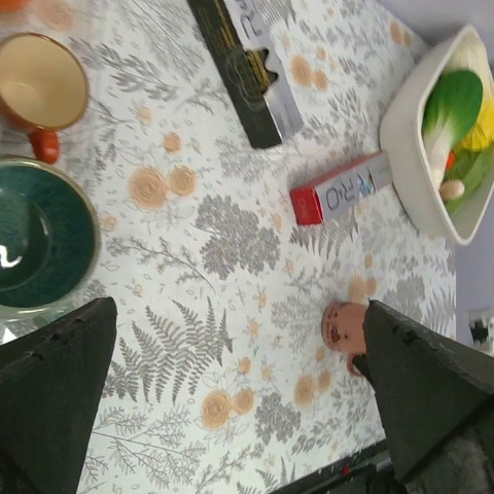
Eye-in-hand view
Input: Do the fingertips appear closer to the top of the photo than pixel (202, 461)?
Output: Yes.
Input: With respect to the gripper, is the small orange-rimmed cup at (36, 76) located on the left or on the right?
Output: Compared with the jaws, the small orange-rimmed cup at (36, 76) is off to the left.
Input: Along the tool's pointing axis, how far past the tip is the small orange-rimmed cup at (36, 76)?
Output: In the gripper's forward direction, the gap from the tips to the small orange-rimmed cup at (36, 76) measures 19.7 cm.
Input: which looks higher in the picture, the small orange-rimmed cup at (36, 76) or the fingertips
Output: The small orange-rimmed cup at (36, 76) is higher in the picture.
